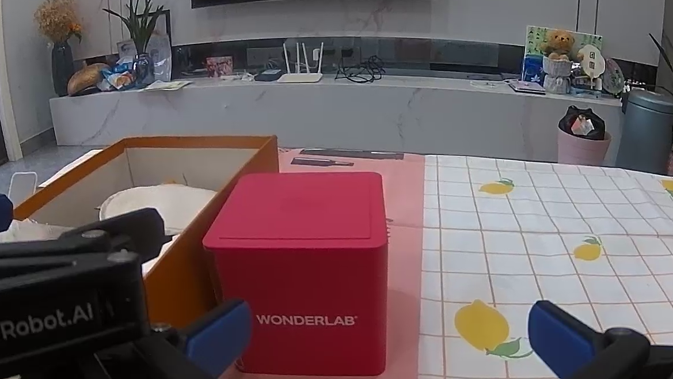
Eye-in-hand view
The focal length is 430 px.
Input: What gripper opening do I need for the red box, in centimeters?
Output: around 10.8 cm
